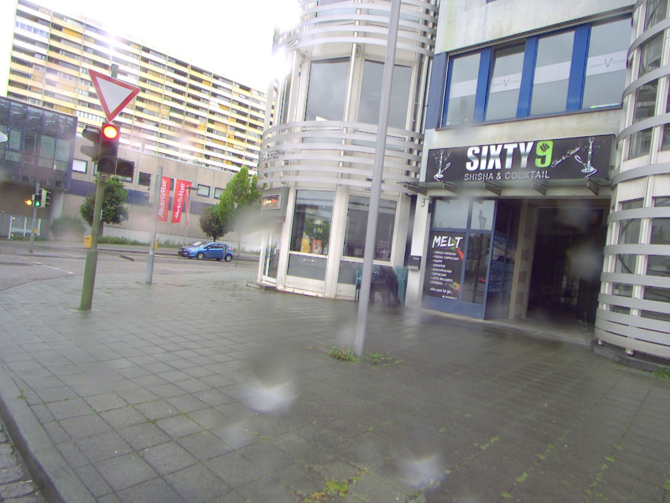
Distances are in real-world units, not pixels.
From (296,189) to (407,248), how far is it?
13.0 ft

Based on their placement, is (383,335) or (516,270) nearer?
(383,335)

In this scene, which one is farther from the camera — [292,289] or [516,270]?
[292,289]

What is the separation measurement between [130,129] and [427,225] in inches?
295

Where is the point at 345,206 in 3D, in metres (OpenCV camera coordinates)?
(0.34, -1.30, 12.51)

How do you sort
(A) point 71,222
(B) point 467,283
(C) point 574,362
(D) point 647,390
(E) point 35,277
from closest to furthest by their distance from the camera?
(D) point 647,390 → (C) point 574,362 → (B) point 467,283 → (E) point 35,277 → (A) point 71,222

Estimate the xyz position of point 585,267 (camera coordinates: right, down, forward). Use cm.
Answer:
(875, 53, 1387)

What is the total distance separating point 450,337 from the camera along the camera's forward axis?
769cm

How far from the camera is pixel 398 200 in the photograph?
1257cm

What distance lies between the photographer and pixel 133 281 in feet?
42.4

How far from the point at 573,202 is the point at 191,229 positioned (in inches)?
2116

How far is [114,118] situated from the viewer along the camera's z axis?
24.7 ft

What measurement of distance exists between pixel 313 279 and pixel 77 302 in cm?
629

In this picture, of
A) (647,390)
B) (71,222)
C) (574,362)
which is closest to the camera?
(647,390)

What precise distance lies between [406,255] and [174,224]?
4969 centimetres

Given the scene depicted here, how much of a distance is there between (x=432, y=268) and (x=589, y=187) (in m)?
4.34

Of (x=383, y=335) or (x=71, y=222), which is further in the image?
(x=71, y=222)

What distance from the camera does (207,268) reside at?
24.5 meters

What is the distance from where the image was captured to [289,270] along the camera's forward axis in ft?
43.8

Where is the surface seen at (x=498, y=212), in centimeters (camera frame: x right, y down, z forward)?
(426, -98, 1050)

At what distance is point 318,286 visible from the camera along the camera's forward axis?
1279 cm

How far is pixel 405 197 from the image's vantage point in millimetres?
12511

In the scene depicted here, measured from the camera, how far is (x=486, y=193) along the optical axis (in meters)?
10.4
